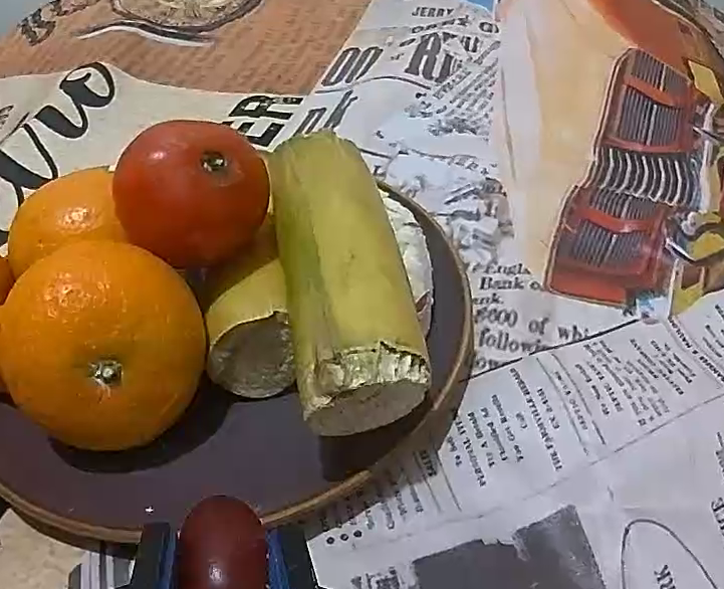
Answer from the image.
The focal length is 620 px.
**Question:** What's the depth of the dark plate @ (132, 478) in this frame? A rough figure will do. Tell me briefly.
**Answer:** Approximately 7 in.

**Question:** distance from camera to the round table @ (684, 432)? A rough figure will do. Tell me briefly.
**Answer:** Its depth is about 7 in.

**Question:** Need to know the nearer one: the surface at (404, 129) or the surface at (473, 414). Tell me briefly.
**Answer:** Going with the surface at (473, 414).

**Question:** Determine whether the surface at (600, 79) is positioned farther from the camera than the round red fruit @ (192, 192).
**Answer:** Yes.

**Question:** How far apart, point to point, are the dark plate @ (132, 478) and the surface at (426, 284)? A rough figure will do. Tell me briefly.
**Answer:** ~4 in

**Question:** distance from camera to the surface at (567, 542)? A rough figure will do. Tell me briefly.
**Answer:** 6 in or so.

**Question:** distance camera the surface at (12, 424)
A rough figure will do. Tell me briefly.
**Answer:** I'd estimate 7 in.

**Question:** Is it more than 3 in from the camera to the surface at (137, 489)?
**Answer:** Yes.

